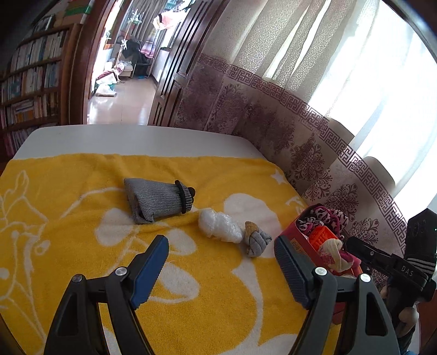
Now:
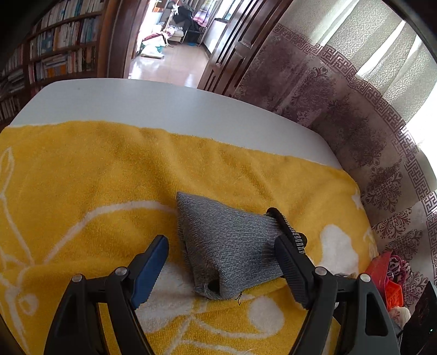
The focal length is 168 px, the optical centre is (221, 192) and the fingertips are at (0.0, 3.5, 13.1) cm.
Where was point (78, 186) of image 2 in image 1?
[74, 185]
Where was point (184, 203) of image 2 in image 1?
[127, 182]
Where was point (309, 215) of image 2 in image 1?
[214, 188]
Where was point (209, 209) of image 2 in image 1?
[139, 182]
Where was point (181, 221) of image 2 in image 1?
[126, 189]
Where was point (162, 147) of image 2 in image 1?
[117, 162]
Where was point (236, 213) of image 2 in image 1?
[153, 182]
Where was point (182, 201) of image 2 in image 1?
[126, 182]
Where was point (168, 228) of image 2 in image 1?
[121, 197]
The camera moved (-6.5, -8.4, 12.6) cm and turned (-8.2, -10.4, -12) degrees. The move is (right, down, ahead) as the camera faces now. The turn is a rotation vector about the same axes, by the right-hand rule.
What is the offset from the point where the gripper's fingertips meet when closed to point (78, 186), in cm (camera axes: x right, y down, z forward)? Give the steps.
In image 1: (74, 185)
Lens distortion: too large to triangulate
Depth ≈ 11.1 cm
Right of the camera ≈ -12.8 cm
Down from the camera ≈ -0.5 cm
From the fingertips = (right, down, depth) - fingertips = (-12.8, -0.5, 11.1) - (0.0, 3.5, 13.1) = (-12.8, -4.0, -2.0) cm
Between the fingers? no
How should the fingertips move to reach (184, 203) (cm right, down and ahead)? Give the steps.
In image 1: (127, 182)
Lens distortion: too large to triangulate
Depth ≈ 11.8 cm
Right of the camera = (x - centre x) * depth / focal length = (184 - 221) * 11.8 / 168 = -2.6 cm
Down from the camera = (y - centre y) * depth / focal length = (203 - 192) * 11.8 / 168 = 0.8 cm
From the fingertips = (right, down, depth) - fingertips = (-2.6, 0.8, 11.8) - (0.0, 3.5, 13.1) = (-2.6, -2.7, -1.3) cm
Between the fingers? no
